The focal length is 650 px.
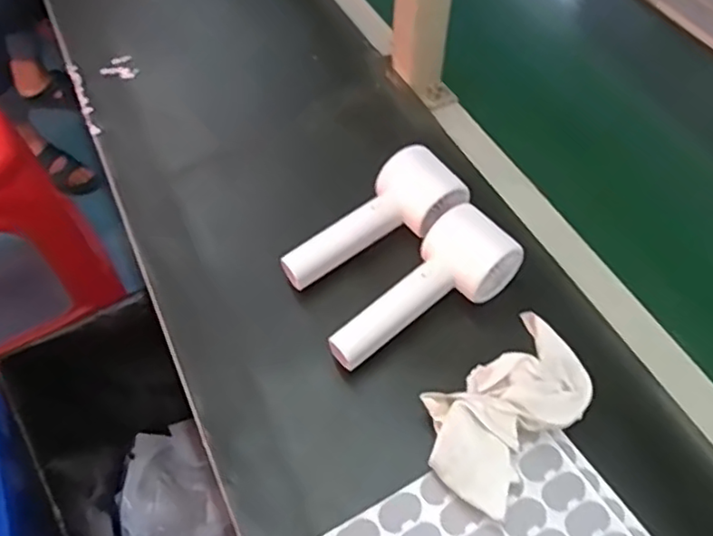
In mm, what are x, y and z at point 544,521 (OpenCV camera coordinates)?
(119, 160, 405)

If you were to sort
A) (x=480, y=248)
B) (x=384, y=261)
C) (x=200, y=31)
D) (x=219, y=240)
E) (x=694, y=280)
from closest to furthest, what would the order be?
(x=480, y=248)
(x=384, y=261)
(x=219, y=240)
(x=694, y=280)
(x=200, y=31)

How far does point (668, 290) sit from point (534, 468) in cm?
41.2

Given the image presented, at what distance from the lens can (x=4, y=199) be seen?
1073mm

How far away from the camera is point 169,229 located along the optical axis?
610 mm

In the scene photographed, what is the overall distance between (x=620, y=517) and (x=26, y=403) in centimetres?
75.1

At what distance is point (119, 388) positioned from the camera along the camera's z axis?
38.58 inches

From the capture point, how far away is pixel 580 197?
2.563 ft

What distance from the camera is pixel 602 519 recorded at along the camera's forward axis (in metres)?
0.406

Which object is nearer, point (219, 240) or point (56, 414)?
point (219, 240)

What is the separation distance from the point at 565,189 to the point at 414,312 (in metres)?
0.394

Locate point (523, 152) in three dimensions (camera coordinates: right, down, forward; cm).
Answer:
(21.3, -14.7, 82.6)

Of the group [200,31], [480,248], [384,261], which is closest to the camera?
[480,248]

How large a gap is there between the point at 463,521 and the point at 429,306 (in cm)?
15.3

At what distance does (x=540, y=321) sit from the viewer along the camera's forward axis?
0.478 metres

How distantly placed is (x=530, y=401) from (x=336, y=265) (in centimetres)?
18.8

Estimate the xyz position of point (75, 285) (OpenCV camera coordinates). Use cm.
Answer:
(-53.6, 3.3, 124.1)

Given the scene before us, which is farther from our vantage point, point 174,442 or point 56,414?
point 174,442

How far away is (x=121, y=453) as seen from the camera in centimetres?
106.3

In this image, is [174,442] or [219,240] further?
[174,442]

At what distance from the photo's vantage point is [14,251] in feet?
5.361

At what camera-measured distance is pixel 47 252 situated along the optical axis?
3.824ft

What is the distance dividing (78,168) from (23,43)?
33.9cm
